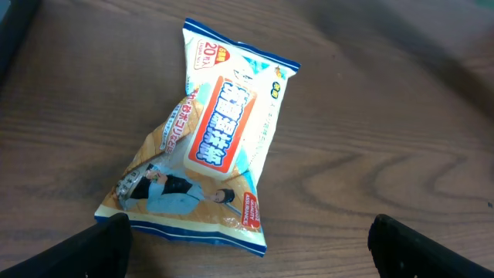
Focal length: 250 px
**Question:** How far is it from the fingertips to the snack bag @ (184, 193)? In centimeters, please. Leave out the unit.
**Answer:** 12.1

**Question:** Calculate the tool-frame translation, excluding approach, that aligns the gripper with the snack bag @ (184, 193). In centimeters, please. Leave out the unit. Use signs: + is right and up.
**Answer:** -5.2, -5.7

